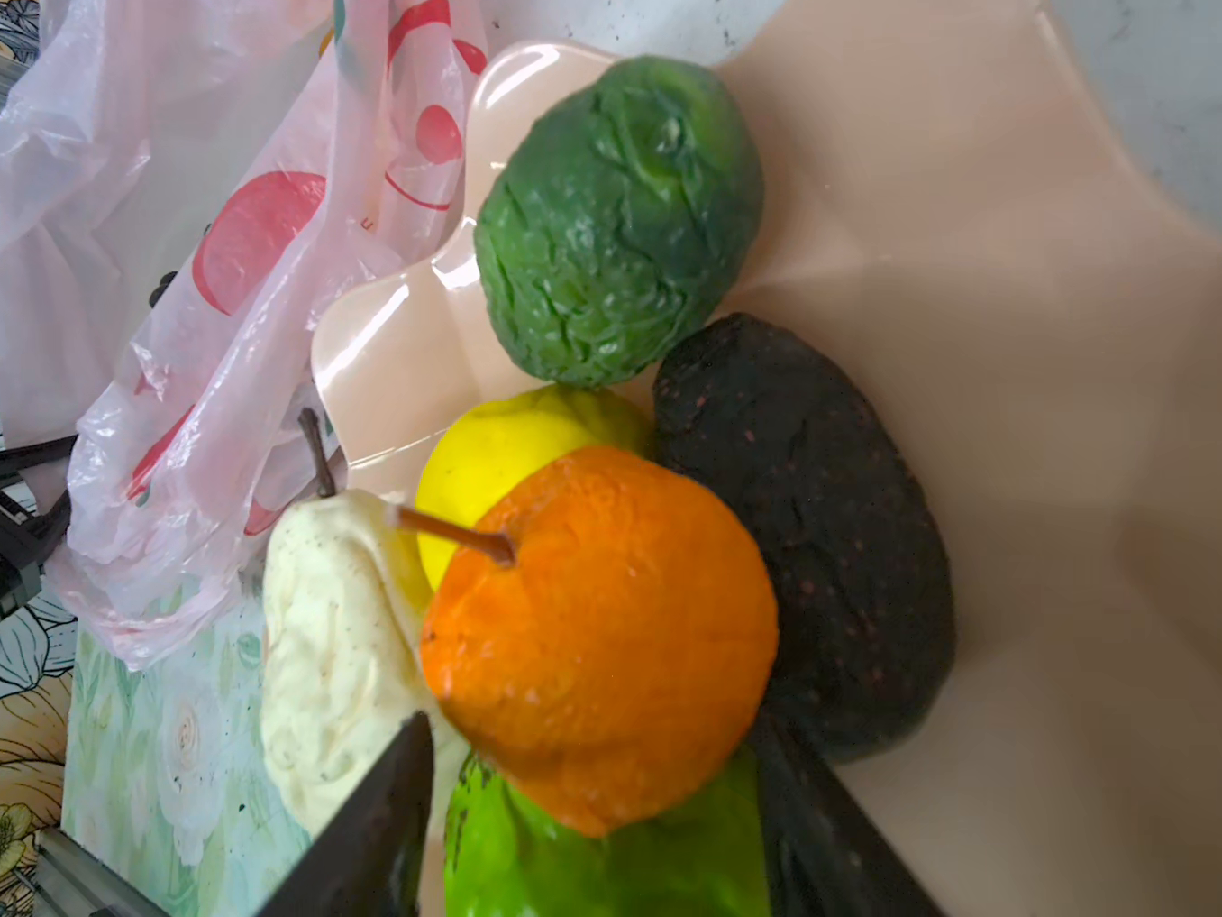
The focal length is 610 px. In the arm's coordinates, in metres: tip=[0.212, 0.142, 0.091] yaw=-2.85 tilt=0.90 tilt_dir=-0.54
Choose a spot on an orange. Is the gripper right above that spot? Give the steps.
Orange: pixel (597, 655)
Spot straight below the gripper: (587, 756)
Error right in the image ≈ 0.014 m
Error up in the image ≈ 0.018 m
Image right, in the arm's axes = (cos(yaw), sin(yaw)) = (cos(-2.85), sin(-2.85)) = (-0.958, -0.287)
Image up, in the arm's axes = (-sin(yaw), cos(yaw)) = (0.287, -0.958)
Move = error right · image right + error up · image up = 0.014 · (-0.958, -0.287) + 0.018 · (0.287, -0.958) = (-0.008, -0.021) m
Target = tip + move = (0.212, 0.142) + (-0.008, -0.021) = (0.204, 0.121) m
Distance to move = √((-0.008)² + (-0.021)²) = 0.022 m
Lined up (within 0.02 m)? 0.022 ≥ 0.02, so no
